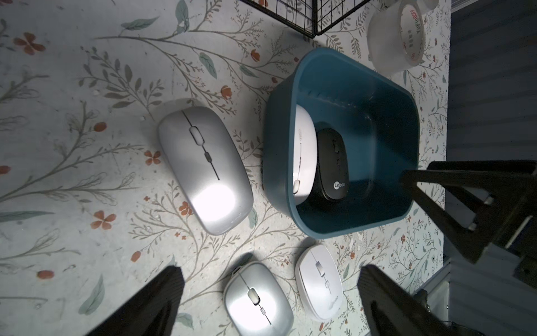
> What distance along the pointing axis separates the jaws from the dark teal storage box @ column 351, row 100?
~21.8 cm
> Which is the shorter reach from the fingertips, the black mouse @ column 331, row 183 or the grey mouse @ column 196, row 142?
the grey mouse
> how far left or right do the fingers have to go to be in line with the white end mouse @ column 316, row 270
6.0 cm to the right
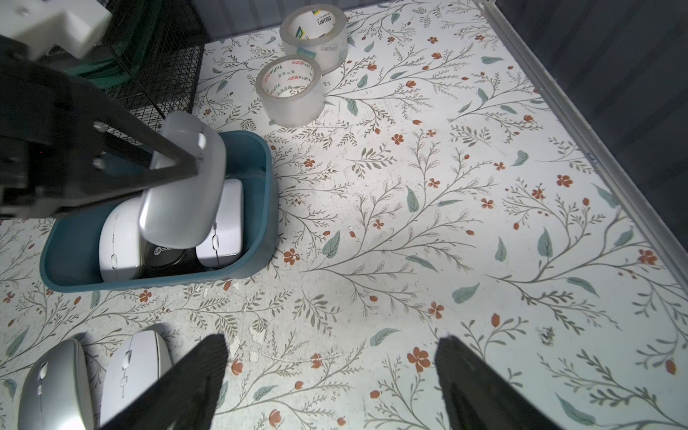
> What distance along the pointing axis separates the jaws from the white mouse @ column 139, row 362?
~8.4 cm
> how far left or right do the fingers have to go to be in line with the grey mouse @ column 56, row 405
26.4 cm to the left
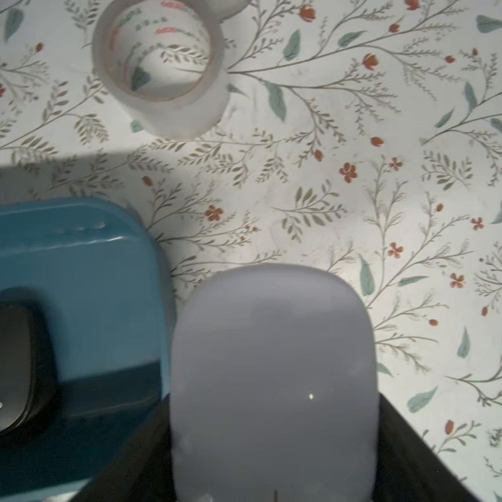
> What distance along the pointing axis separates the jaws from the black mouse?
~7.7 cm
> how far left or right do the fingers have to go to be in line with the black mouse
19.7 cm to the left
